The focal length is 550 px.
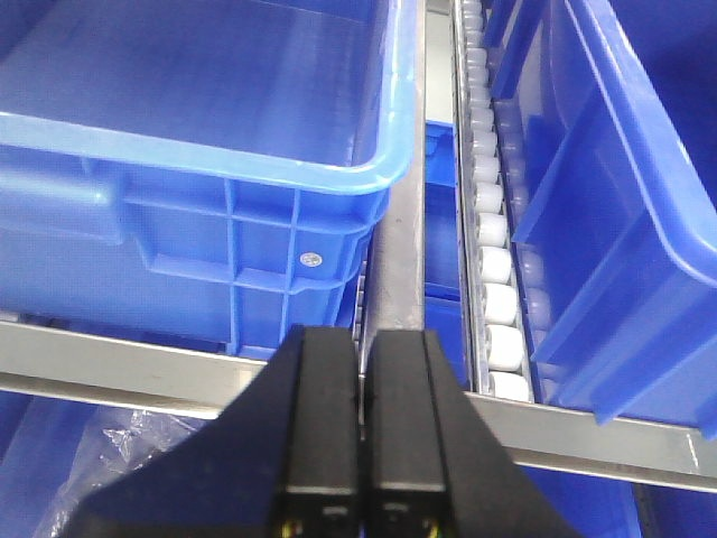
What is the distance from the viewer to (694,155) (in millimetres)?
542

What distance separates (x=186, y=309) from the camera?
30.0 centimetres

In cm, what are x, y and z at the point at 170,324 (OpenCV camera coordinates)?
(-9.9, 4.5, 31.6)

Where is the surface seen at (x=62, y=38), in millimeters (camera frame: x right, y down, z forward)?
(-249, -181, 492)

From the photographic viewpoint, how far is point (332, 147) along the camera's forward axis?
1.465 ft

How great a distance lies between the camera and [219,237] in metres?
0.247

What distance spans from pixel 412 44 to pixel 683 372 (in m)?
0.214

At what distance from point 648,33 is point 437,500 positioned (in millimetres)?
636

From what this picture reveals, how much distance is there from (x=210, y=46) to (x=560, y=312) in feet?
1.264

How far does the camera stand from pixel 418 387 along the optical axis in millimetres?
98

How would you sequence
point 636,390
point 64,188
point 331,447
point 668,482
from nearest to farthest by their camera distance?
point 331,447 → point 64,188 → point 636,390 → point 668,482

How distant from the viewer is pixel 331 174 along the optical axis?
0.210m

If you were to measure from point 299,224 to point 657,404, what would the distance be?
9.02 inches

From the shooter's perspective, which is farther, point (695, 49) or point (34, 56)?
point (695, 49)

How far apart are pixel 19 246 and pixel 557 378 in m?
0.293

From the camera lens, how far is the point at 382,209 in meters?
0.237

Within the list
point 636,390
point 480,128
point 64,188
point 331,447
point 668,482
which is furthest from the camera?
point 480,128

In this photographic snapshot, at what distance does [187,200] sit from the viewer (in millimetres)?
225

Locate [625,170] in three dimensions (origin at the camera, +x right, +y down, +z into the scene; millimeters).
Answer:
(135, -36, 270)

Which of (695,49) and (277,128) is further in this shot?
(695,49)

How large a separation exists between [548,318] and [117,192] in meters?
0.265

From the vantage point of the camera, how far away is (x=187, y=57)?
1.646 ft
